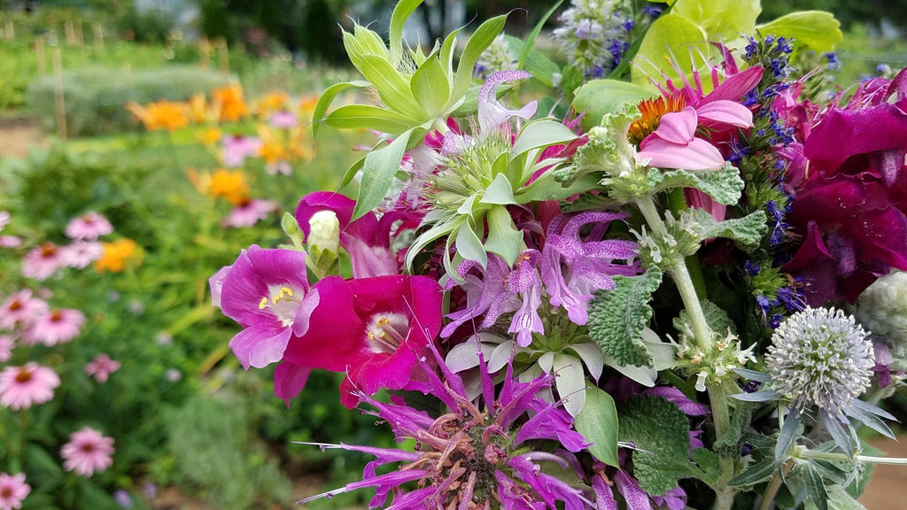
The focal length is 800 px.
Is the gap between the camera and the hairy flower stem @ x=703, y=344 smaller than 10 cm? no
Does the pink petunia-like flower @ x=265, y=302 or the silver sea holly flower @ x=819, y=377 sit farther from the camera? Farther: the pink petunia-like flower
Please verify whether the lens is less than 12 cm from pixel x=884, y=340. no
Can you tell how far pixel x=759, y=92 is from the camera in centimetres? Depth: 21.8 cm.
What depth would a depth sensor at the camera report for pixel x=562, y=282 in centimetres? That's 21.5 cm.
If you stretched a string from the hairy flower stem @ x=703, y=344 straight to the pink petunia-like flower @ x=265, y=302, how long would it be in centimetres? My estimate is 12.7 cm.
